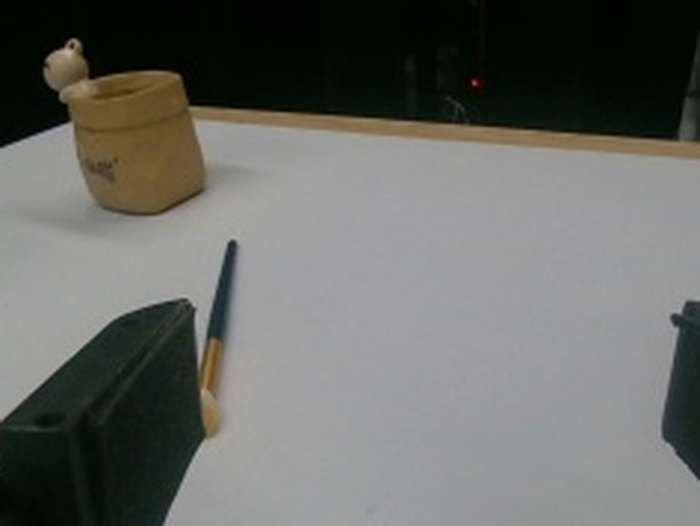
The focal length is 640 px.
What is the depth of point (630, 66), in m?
1.58
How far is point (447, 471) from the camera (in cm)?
20.6
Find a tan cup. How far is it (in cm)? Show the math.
Position in the image: (140, 158)
Opposite edges: (78, 159), (192, 128)
Size in the image = sqrt((192 - 78)^2 + (159 - 128)^2) = 118 px
Real size: about 7.6 cm
Distance from the camera = focal length * real size / size in the image = 640 * 7.6 / 118 = 41.2 cm
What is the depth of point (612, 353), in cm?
24.8
